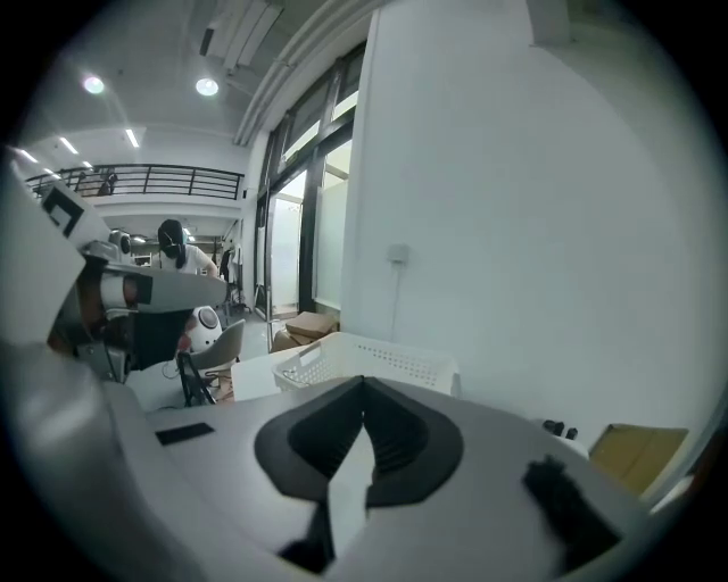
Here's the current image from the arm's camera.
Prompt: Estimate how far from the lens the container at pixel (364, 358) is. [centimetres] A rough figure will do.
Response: Approx. 50 centimetres

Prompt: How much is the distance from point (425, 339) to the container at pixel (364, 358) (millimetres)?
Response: Approx. 352 millimetres

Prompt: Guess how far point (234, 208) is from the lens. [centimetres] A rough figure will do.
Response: Approx. 383 centimetres

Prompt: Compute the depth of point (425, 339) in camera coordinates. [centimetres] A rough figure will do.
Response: Approx. 72 centimetres

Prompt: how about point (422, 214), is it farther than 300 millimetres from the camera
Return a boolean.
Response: True

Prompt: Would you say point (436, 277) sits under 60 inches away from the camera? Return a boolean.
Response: True

